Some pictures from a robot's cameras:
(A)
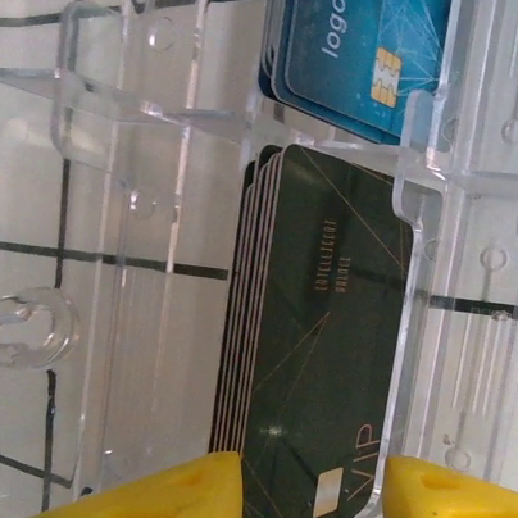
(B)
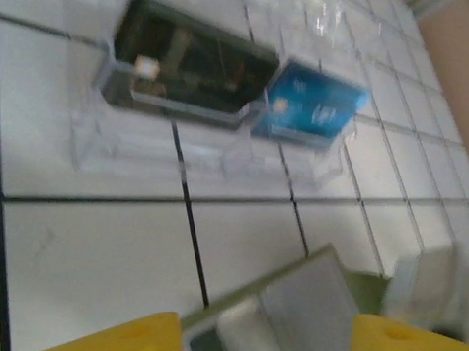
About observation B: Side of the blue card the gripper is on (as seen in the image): left
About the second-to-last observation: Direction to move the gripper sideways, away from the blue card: left.
